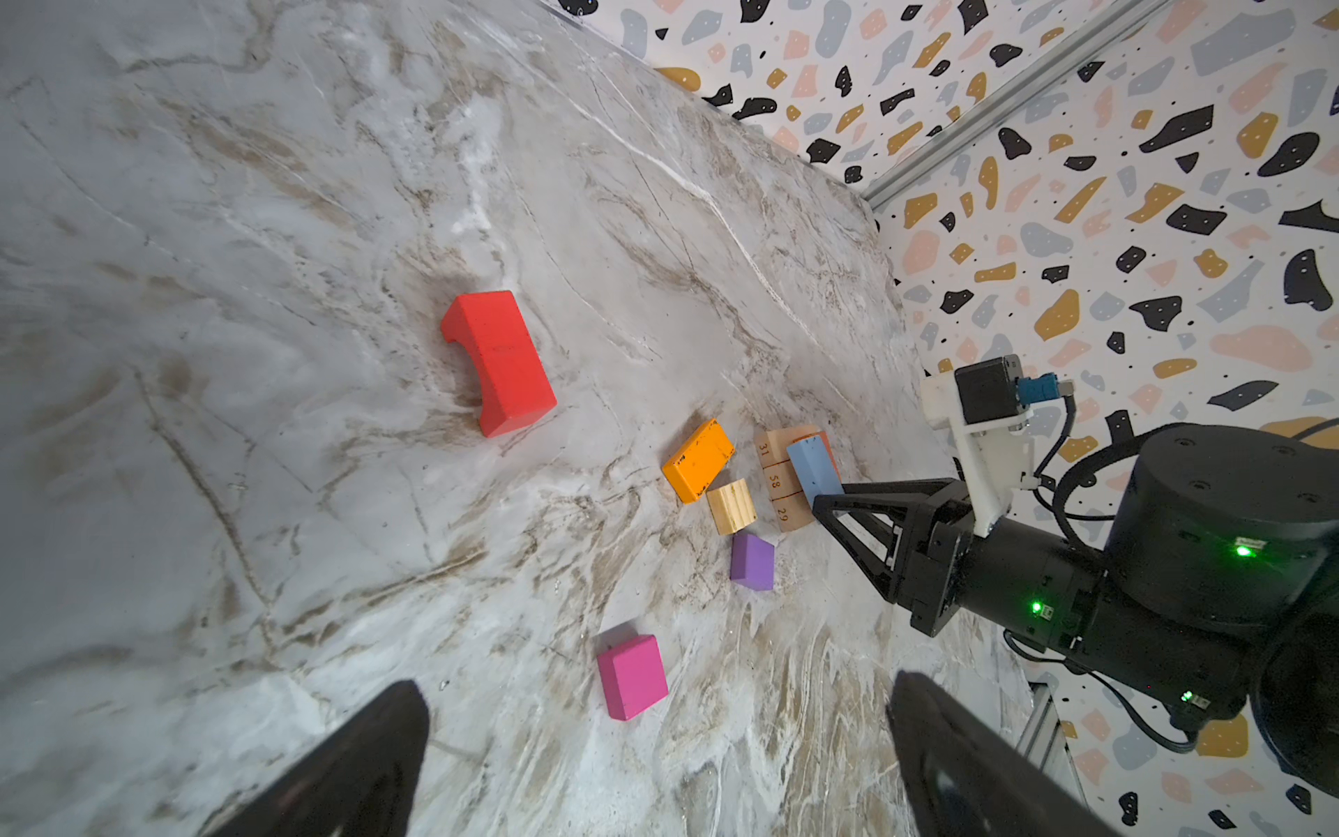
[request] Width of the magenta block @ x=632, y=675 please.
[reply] 33 mm
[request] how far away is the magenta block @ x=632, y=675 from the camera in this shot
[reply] 245 mm
